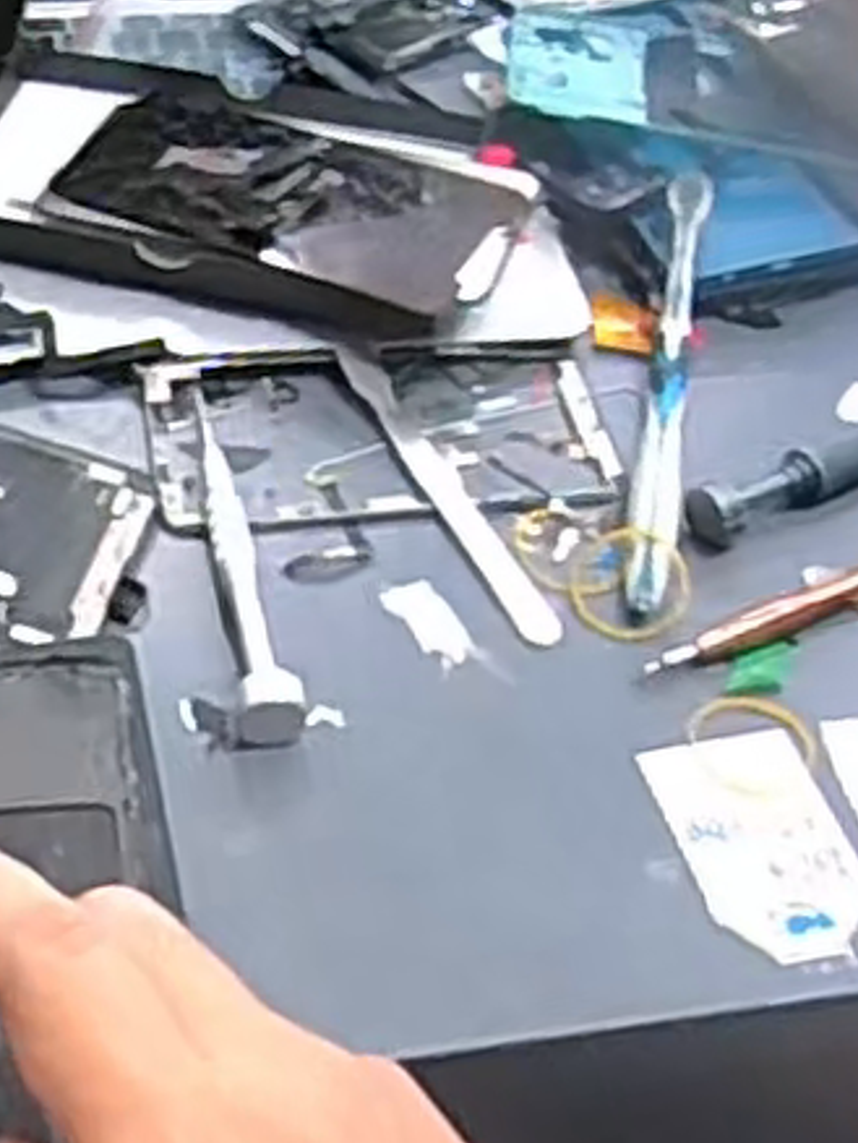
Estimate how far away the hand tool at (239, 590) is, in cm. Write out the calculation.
Opposite edges: (202, 393), (246, 749)
Real size parallel to the image plane ≈ 10.0 cm
Size in pixels = sqrt((246 - 202)^2 + (749 - 393)^2) = 359 px
Focal length ≈ 1650 px
Distance from the camera = focal length * real size / size in pixels = 1650 * 10.0 / 359 = 46.0 cm
